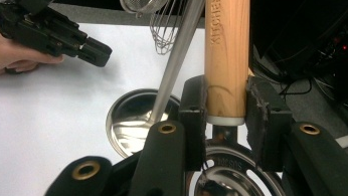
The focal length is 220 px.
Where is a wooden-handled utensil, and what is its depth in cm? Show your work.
Location: (227, 40)
Edges: (205, 45), (248, 45)
Size in the image = 248 - 205 = 43 px
Real size ≈ 2.0 cm
Depth = focal length × real size / size in the image = 220 × 2.0 / 43 = 10.2 cm
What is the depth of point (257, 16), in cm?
155.3
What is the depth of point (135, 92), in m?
0.40
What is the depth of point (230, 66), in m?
0.10
